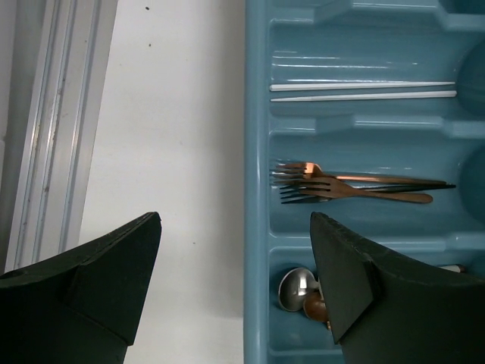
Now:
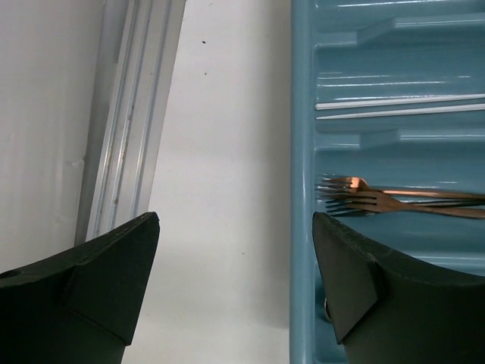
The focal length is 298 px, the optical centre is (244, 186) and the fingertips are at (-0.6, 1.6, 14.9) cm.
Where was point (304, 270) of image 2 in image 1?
[258, 260]
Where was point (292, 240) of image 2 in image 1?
[246, 229]
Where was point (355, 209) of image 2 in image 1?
[309, 195]
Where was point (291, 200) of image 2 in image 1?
[244, 187]
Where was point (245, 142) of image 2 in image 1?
[195, 123]
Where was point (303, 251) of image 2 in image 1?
[257, 240]
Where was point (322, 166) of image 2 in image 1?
[276, 151]
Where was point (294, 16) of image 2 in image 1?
out of view
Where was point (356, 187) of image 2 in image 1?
[310, 173]
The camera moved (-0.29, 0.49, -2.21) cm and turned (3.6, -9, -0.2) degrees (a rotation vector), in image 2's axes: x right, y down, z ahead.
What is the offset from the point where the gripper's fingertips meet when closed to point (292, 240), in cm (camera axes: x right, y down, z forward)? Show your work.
Same point in image 1: (246, 229)
Lens distortion: small
With the camera's turn undone = (246, 229) rotated by (-3.6, 9, 0.2) degrees = (293, 249)
Parallax in y = 249 − 240 = 9 px, too small to triangulate
Depth ≈ 28.0 cm
Right of the camera = (x − centre x) × depth ÷ focal length = (292 − 244) × 28.0 ÷ 298 = 4.5 cm
Down from the camera = (y − centre y) × depth ÷ focal length = (240 − 186) × 28.0 ÷ 298 = 5.1 cm
From the fingertips = (right, down, depth) − fingertips = (4.5, 5.1, 28.0) − (-0.6, 1.6, 14.9) = (5.1, 3.5, 13.1) cm
Between the fingers? no
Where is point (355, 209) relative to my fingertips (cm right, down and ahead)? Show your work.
Same point in image 1: (309, 195)
Lens distortion: small
With the camera's turn undone = (309, 195) rotated by (-3.6, 9, 0.2) degrees = (361, 215)
Parallax in x = 361 − 355 = 6 px, too small to triangulate
Depth ≈ 34.5 cm
Right of the camera ≈ 13.0 cm
Down from the camera ≈ 2.7 cm
From the fingertips = (right, down, depth) − fingertips = (13.0, 2.7, 34.5) − (-0.6, 1.6, 14.9) = (13.6, 1.1, 19.6) cm
Between the fingers? no
